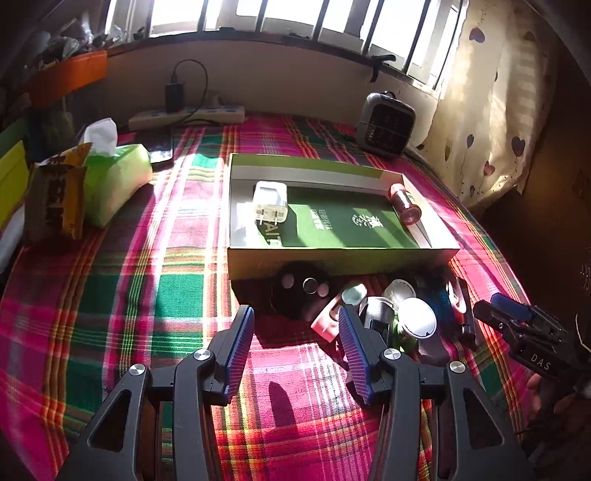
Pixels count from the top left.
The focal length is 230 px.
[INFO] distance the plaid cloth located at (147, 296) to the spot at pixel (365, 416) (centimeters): 17
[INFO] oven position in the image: no oven in view
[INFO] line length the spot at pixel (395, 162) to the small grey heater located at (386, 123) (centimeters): 9
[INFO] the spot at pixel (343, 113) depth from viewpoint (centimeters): 53
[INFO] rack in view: no
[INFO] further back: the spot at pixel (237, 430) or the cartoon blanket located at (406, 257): cartoon blanket not visible
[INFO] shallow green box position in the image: (334, 255)
